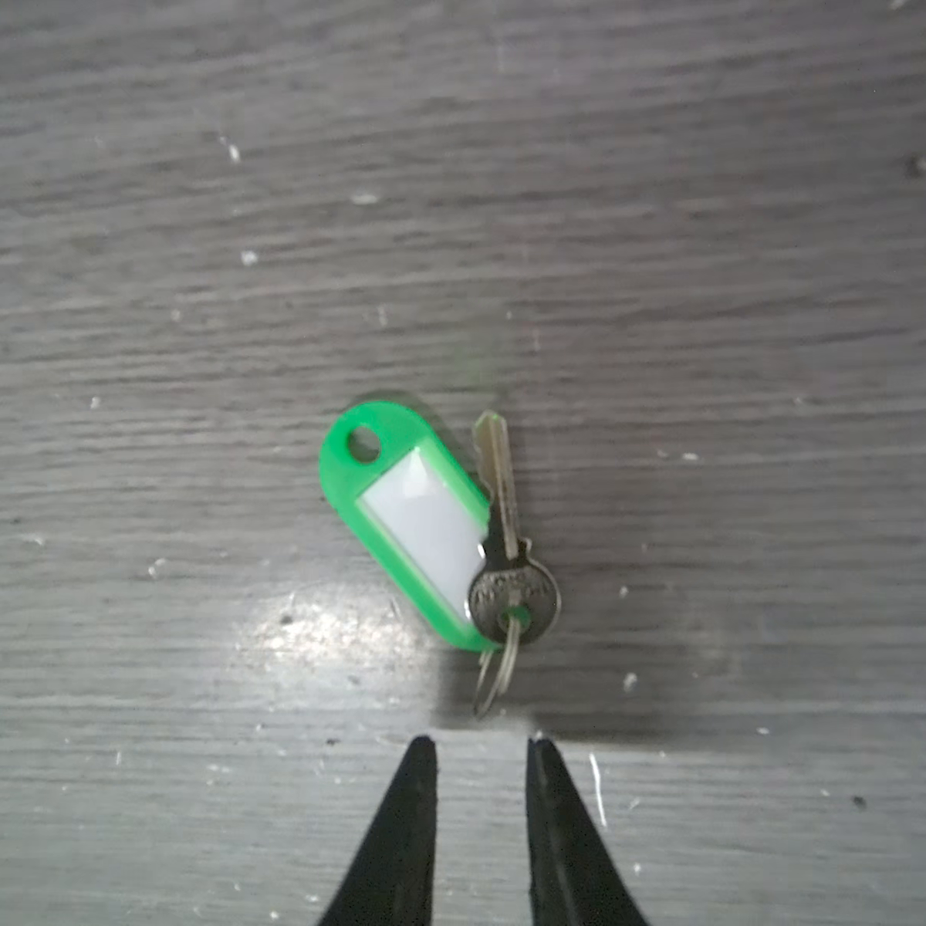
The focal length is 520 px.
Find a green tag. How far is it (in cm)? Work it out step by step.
Pixel: (395, 484)
Endpoints: (379, 563), (476, 485)
Span in the image = √((476 − 379)² + (563 − 485)²) = 124 px
Real span ≈ 2.3 cm
Depth = focal length × real span / span in the image = 520 × 2.3 / 124 = 9.6 cm
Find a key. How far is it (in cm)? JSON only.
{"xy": [513, 589], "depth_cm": 9.3}
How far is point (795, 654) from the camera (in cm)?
9.3
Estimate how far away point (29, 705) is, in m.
0.115
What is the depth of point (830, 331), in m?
0.079
